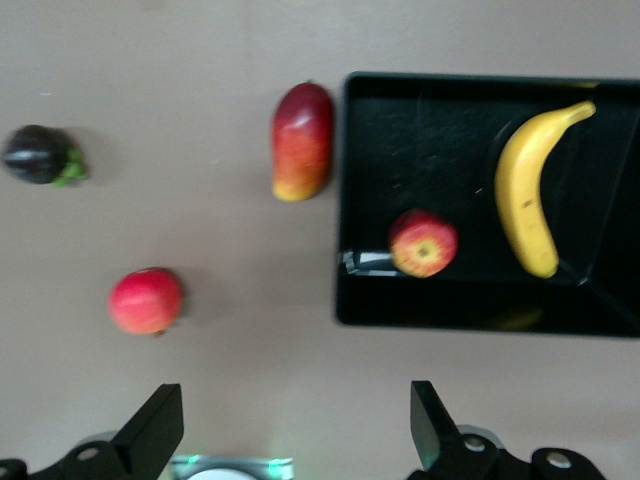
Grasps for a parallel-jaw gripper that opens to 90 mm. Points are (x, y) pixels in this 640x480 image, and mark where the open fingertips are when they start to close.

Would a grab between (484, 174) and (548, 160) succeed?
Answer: Yes

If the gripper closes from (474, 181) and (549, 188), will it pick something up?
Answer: Yes

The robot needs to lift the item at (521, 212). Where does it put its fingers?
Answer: [[484, 189], [540, 191]]

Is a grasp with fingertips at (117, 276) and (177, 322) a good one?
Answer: Yes

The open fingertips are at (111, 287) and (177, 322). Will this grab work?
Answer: Yes

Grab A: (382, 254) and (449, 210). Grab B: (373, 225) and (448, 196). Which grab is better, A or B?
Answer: A

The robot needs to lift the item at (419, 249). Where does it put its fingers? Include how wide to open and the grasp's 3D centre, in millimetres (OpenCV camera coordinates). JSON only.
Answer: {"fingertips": [[383, 256], [456, 220]], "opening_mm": 88, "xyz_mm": [106, -6, 427]}

